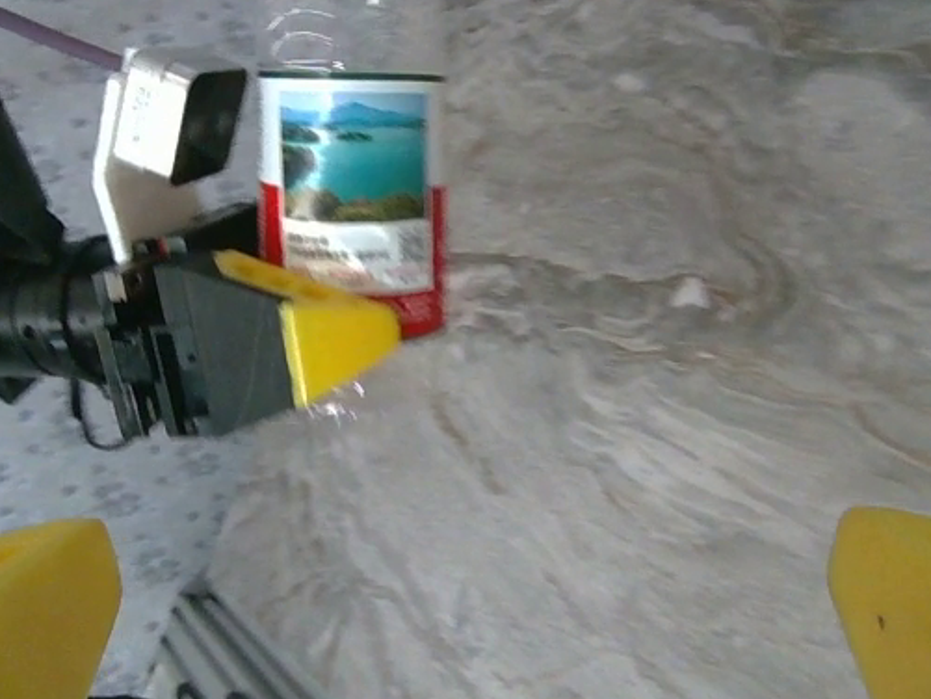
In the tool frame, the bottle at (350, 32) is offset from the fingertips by 1 in to the left, 2 in up and 7 in forward.
